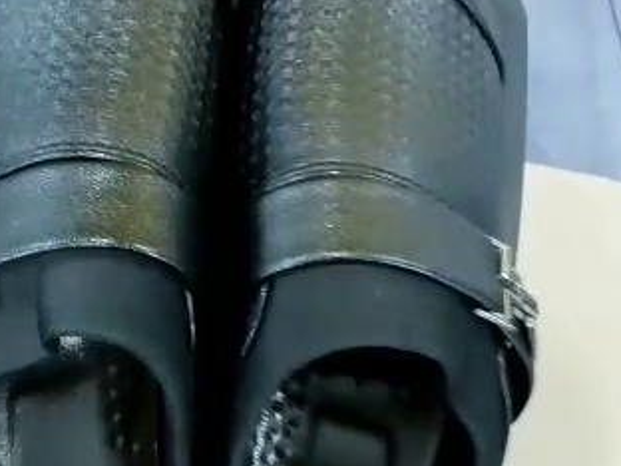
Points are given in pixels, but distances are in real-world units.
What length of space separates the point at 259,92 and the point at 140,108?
3.0cm

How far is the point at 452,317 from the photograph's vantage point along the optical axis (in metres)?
0.138

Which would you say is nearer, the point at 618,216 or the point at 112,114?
the point at 112,114

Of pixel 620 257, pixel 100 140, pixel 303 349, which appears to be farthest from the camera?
pixel 620 257

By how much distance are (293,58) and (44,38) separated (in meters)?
0.059

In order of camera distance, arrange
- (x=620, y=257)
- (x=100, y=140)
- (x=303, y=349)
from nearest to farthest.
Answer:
(x=303, y=349), (x=100, y=140), (x=620, y=257)

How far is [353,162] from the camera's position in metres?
0.153

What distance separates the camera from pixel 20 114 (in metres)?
0.148

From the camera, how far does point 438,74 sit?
172mm

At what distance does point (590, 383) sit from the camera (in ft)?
1.094

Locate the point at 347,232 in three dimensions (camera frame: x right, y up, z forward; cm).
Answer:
(0.7, 0.0, 14.3)

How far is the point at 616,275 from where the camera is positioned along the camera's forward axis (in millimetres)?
351

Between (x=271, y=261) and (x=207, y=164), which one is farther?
(x=207, y=164)

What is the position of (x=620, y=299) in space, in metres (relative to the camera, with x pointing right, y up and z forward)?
(0.160, -0.030, 0.348)

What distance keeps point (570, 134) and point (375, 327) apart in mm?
1337

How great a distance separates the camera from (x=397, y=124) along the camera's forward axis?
0.528 feet

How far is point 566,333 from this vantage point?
0.337m

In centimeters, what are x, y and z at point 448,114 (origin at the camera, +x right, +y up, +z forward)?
(3.3, 2.8, 16.9)

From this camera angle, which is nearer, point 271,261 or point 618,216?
point 271,261

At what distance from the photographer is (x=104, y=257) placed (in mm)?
132

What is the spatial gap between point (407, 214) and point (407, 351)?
3.2 cm

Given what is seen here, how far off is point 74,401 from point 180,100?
0.235ft

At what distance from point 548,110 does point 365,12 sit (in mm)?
1276
